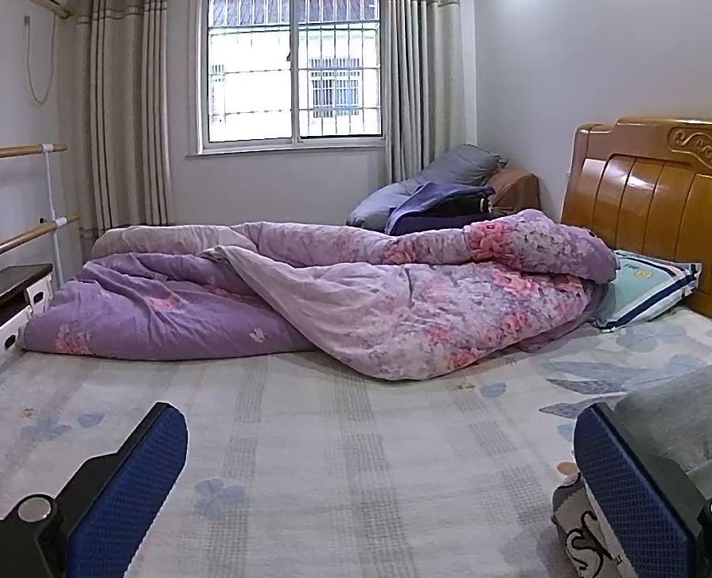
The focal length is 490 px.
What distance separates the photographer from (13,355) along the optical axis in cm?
104.5

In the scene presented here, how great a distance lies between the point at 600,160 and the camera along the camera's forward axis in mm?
1799

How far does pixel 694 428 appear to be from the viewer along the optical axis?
40.6cm

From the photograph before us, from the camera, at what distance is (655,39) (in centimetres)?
143.1

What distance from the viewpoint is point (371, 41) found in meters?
3.31

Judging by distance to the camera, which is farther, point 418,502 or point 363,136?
point 363,136

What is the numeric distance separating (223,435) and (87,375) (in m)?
0.43

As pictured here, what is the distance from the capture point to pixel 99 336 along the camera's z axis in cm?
109.4

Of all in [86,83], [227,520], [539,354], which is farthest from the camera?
[86,83]

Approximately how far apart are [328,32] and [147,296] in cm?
278.4

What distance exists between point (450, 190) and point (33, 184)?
260.0 cm

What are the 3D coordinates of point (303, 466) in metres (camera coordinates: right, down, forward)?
(-0.087, 0.287, 0.753)

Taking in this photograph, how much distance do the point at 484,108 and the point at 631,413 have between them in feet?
10.49

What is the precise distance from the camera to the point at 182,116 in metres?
3.14

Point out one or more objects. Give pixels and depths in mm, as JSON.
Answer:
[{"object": "bed", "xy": [349, 474], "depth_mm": 735}]

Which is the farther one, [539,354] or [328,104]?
[328,104]

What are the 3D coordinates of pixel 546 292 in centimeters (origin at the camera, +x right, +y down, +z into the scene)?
(47.0, 1.0, 114.6)

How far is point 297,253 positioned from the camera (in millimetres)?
1600
